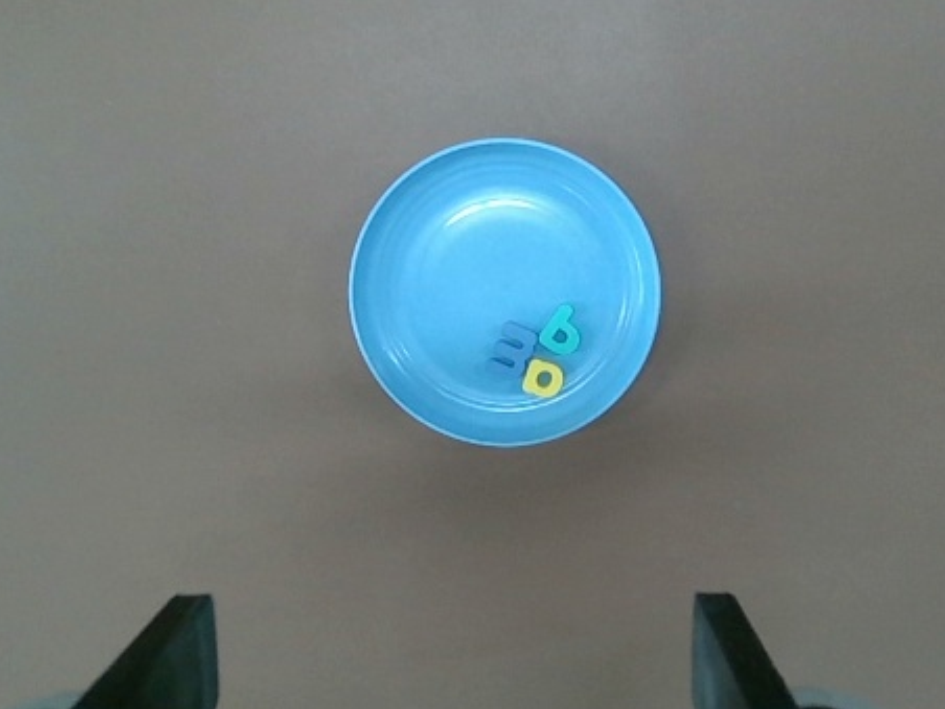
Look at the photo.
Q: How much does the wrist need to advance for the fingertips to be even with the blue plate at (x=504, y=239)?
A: 371 millimeters
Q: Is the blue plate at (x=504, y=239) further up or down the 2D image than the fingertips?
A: up
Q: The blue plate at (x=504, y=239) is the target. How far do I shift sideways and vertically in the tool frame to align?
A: right 7 millimeters; up 73 millimeters
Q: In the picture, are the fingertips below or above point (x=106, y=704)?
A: above
